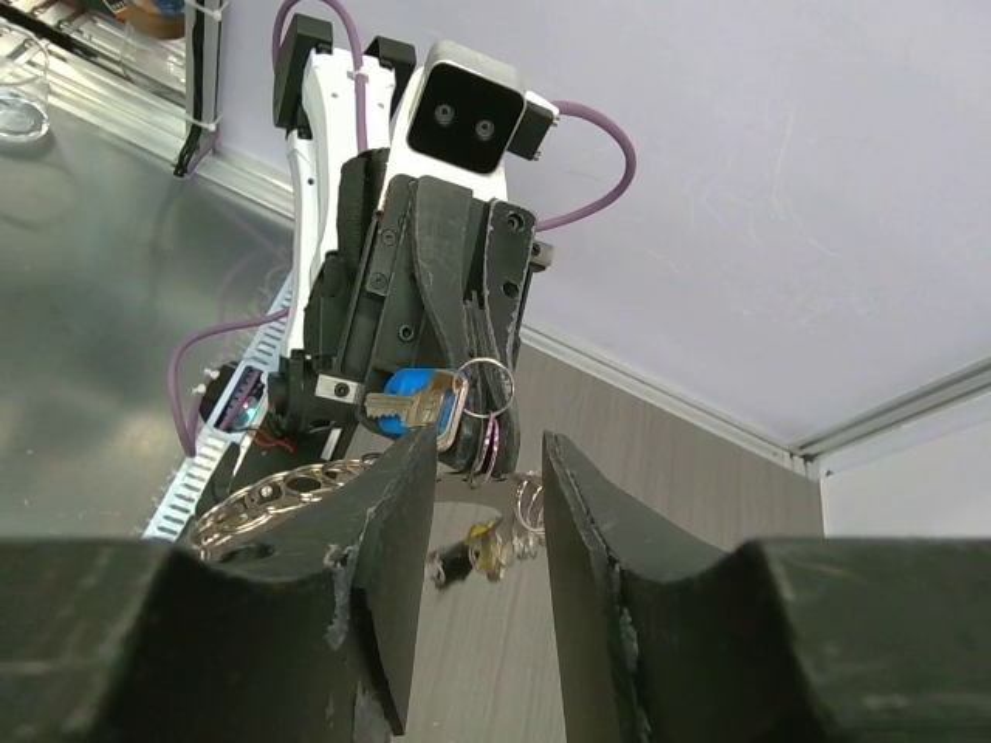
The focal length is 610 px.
1. Where does the blue-tagged key seen at <418, 398> sit laterally compared with the fingertips (cm)? Digits only. Count right as positive.
-2
2. If I'm looking through this camera, how far away is the blue-tagged key seen at <418, 398> (cm)? Digits only.
20
